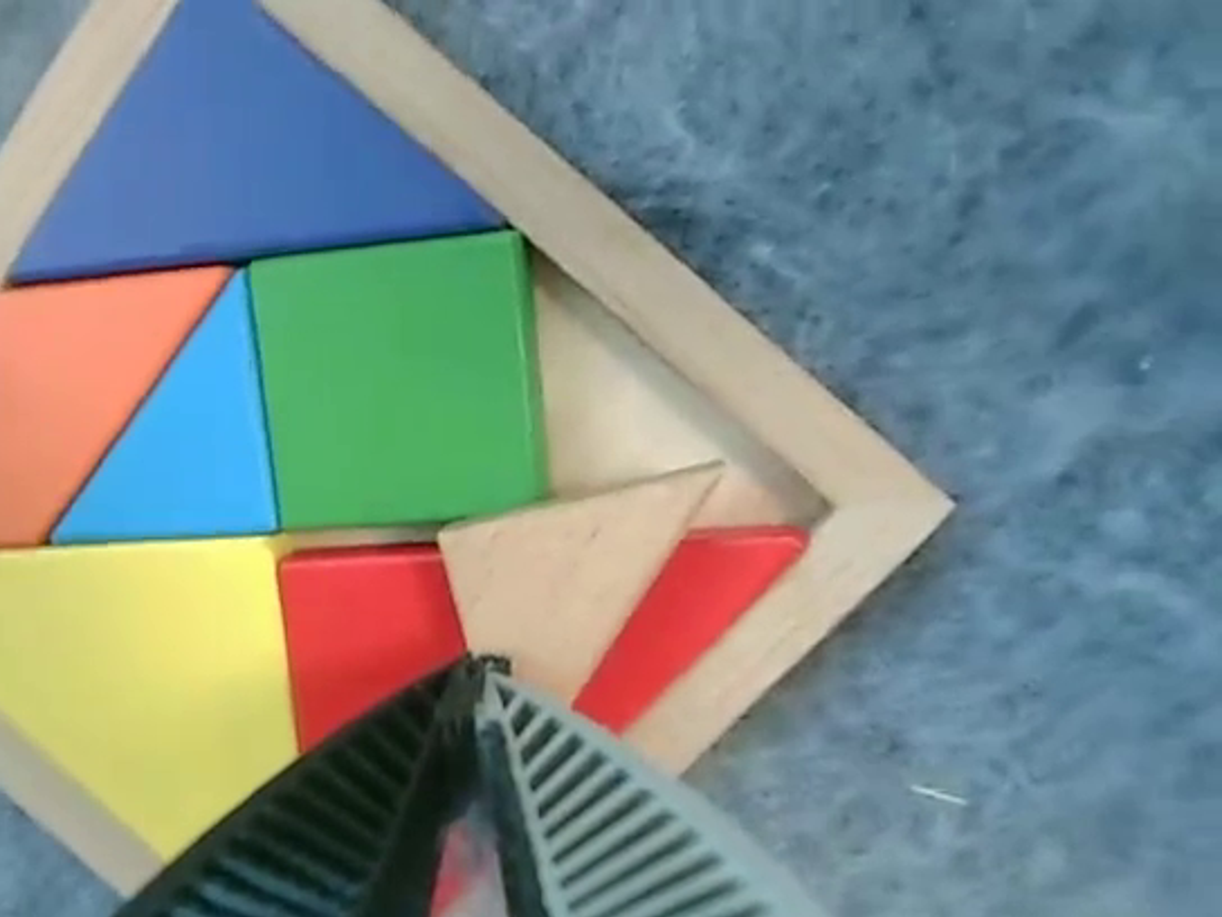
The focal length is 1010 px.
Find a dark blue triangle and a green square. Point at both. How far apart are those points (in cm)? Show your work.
Dark blue triangle: at (236, 151), depth ~ 12.7 cm
Green square: at (396, 347), depth ~ 12.7 cm
Difference in the image plane ~ 3.1 cm
Depth difference = 12.7 - 12.7 = 0.0 cm
Total distance = sqrt(difference in the image plane**2 + depth difference**2) = sqrt(3.1**2 + 0.0**2) = 3.1 cm
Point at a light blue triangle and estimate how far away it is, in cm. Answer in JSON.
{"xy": [185, 473], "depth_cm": 13.5}
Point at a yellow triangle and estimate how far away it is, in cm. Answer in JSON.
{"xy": [131, 657], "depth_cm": 14.4}
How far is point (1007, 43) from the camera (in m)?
0.114
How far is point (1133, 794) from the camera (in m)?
0.129
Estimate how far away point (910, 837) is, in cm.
13.6
